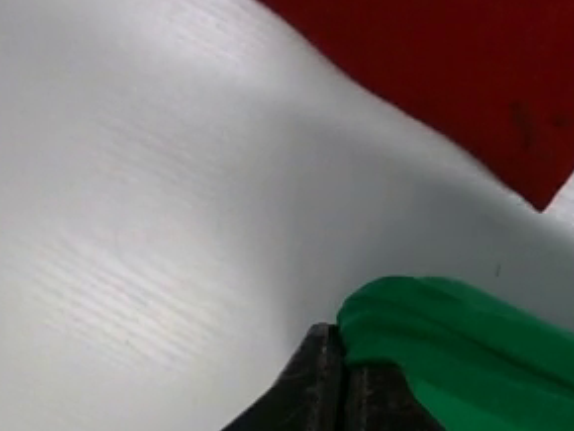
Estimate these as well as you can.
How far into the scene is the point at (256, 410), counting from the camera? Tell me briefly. The depth is 10.1 cm.
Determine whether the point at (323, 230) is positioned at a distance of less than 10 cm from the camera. Nope.
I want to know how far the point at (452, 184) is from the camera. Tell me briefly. 31.3 cm, roughly.
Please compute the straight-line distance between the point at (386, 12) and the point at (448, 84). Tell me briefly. Around 3.4 cm.
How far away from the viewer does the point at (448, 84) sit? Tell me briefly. Close to 28.5 cm.
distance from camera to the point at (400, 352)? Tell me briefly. That's 31.0 cm.
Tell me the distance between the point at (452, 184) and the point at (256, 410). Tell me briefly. Looks like 22.7 cm.
